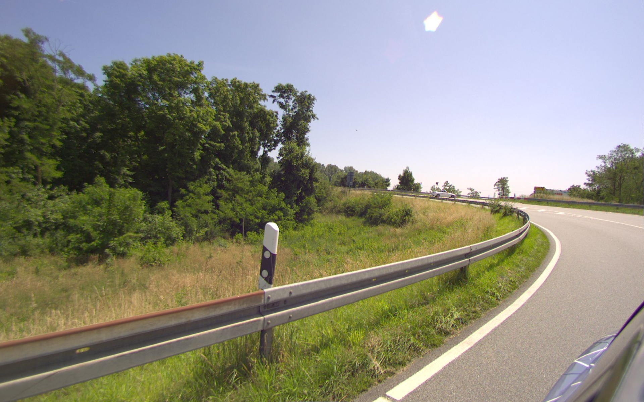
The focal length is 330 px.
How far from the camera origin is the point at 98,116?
35285 millimetres

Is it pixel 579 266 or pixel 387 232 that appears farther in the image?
pixel 387 232

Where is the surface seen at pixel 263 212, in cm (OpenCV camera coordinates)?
(-523, 139, 3201)

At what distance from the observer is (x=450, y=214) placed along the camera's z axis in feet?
91.8

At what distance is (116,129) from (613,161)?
180 ft

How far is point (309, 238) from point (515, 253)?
26261 mm

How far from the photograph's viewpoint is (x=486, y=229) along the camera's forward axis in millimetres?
14302

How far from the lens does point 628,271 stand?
6.81m

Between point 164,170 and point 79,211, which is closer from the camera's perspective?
point 79,211

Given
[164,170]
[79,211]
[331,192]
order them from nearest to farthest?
[79,211], [164,170], [331,192]

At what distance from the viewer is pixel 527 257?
26.2 ft

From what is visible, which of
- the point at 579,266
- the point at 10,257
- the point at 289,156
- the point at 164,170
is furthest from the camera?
the point at 289,156

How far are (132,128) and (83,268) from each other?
16526 millimetres

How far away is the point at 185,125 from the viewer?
29499 millimetres

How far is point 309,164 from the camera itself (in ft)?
124

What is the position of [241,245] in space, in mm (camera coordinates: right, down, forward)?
(-6324, 3824, 27676)

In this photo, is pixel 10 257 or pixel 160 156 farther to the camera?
pixel 160 156

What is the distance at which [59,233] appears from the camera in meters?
20.8

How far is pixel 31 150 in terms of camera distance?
82.3ft

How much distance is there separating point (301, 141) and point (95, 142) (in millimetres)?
21669

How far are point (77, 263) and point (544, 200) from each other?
166ft

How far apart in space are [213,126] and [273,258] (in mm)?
14421

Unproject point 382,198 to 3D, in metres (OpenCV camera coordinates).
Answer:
(9.77, 0.13, 50.34)
